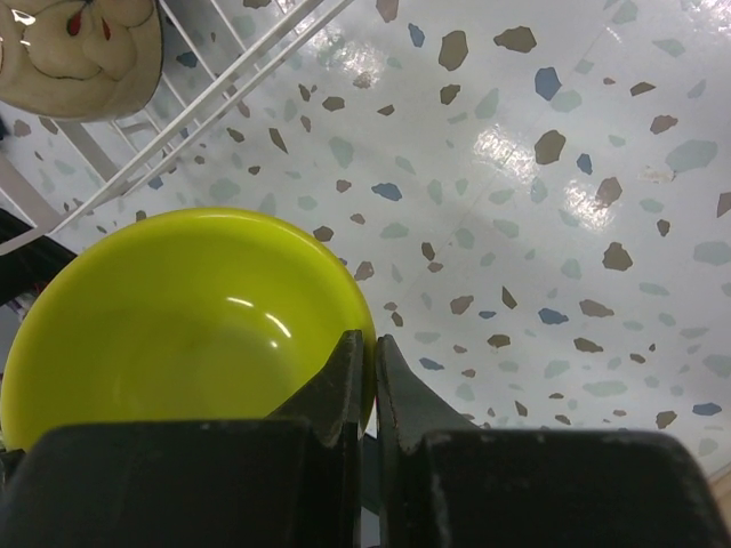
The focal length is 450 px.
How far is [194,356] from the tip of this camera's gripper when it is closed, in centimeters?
6.9

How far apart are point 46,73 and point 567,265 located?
284 mm

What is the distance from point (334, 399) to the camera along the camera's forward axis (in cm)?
8.4

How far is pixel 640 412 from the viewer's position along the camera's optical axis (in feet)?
1.035

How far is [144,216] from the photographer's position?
0.366m

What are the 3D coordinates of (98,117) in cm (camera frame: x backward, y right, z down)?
(-22.9, -14.2, -8.4)

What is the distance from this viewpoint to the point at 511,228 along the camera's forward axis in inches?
10.63

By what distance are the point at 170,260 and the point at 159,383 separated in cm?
4.6

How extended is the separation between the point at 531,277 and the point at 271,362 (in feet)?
0.596

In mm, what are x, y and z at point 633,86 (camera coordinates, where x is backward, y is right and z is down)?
(-210, 122, -92)

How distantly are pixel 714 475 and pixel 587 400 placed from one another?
0.107 m

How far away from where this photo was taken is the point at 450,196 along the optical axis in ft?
0.888

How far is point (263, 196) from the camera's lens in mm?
316

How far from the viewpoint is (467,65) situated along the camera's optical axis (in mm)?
227

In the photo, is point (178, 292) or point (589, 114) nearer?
point (178, 292)

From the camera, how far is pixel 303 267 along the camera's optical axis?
0.149 meters

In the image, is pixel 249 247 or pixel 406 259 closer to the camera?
pixel 249 247

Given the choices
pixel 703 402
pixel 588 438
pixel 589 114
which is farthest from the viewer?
pixel 703 402

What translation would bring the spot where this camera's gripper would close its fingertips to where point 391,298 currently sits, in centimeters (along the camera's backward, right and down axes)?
(-18.1, 1.4, -0.5)

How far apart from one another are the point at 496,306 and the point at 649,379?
0.113m

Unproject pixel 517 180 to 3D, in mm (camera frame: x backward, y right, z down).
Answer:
(-252, 81, -56)

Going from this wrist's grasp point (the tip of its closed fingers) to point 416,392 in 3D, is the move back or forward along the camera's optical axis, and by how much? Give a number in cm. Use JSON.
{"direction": "back", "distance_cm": 6.1}

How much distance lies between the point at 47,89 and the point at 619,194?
286 millimetres

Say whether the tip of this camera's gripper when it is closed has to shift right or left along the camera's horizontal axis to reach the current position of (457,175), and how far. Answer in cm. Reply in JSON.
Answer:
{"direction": "right", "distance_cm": 5.0}

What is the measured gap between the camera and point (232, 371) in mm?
170

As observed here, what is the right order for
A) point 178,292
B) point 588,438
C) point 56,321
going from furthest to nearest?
point 178,292 > point 56,321 > point 588,438

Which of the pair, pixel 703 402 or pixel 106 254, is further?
pixel 703 402
